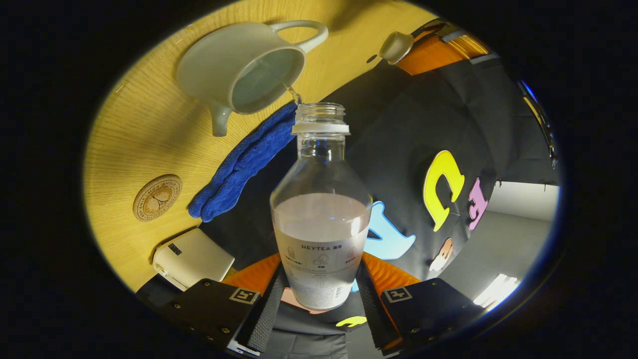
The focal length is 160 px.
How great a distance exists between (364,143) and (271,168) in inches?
12.04

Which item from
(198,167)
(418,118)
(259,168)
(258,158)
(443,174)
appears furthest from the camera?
(443,174)

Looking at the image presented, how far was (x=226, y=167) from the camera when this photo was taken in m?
0.292

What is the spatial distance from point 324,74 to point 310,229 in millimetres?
377

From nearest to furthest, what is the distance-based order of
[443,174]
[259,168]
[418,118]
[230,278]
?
[230,278] < [259,168] < [418,118] < [443,174]

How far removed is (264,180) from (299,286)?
0.397 metres

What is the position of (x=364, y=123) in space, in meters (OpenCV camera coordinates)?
(0.151, -0.233, 0.491)

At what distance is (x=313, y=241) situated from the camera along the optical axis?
0.226 feet

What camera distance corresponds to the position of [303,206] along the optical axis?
74 mm

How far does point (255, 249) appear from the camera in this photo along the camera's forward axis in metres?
0.457

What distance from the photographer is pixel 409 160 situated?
1.684 ft

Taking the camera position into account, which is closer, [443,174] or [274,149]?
[274,149]

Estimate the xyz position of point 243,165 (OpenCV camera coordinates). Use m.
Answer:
(-0.166, -0.045, 0.313)

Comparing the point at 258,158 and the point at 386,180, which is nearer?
the point at 258,158

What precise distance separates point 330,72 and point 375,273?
423 millimetres

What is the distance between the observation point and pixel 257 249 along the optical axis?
1.501 feet

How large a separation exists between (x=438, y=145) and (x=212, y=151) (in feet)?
2.415

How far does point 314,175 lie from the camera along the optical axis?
81mm

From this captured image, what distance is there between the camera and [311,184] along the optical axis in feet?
0.260

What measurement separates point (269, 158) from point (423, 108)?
57.9 centimetres

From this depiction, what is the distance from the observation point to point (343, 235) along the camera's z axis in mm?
71

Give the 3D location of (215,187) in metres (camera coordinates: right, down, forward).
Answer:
(-0.237, 0.011, 0.303)
